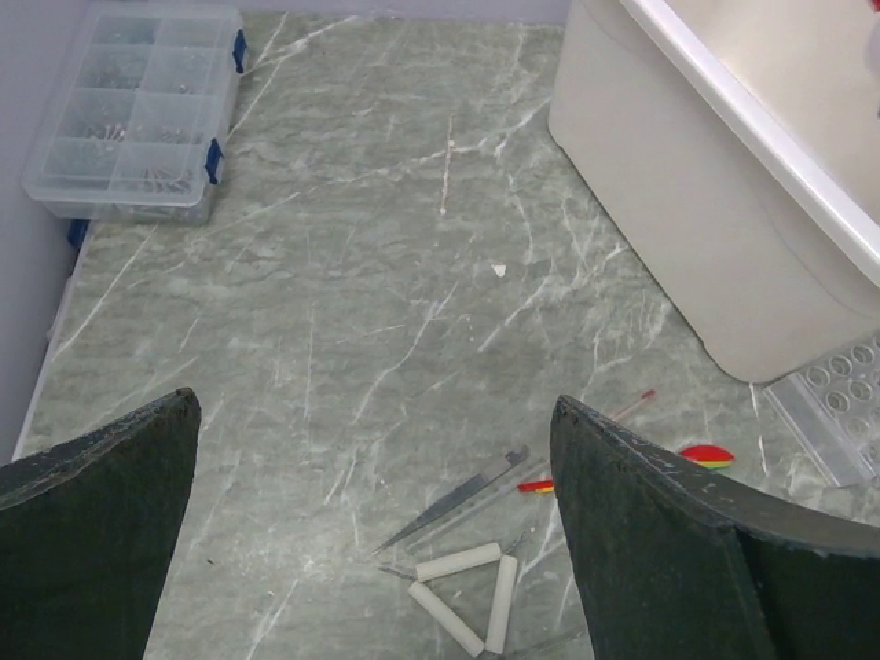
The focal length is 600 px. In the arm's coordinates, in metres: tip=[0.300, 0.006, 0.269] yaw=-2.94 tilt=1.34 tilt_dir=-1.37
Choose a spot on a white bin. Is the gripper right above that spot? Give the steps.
White bin: at (774, 198)
Going straight down, the gripper lands at: (387, 537)
Gap right in the image ≈ 0.200 m
Gap up in the image ≈ 0.148 m
Image right, in the arm's axes = (cos(yaw), sin(yaw)) = (cos(-2.94), sin(-2.94)) = (-0.980, -0.200)
Image up, in the arm's axes = (-sin(yaw), cos(yaw)) = (0.200, -0.980)
Move = gap right × image right + gap up × image up = 0.200 × (-0.980, -0.200) + 0.148 × (0.200, -0.980) = (-0.166, -0.185) m
Target = tip + move = (0.300, 0.006) + (-0.166, -0.185) = (0.134, -0.179) m
Length of the move = √((-0.166)² + (-0.185)²) = 0.249 m
Lined up (within 0.02 m)? 0.249 ≥ 0.02, so no
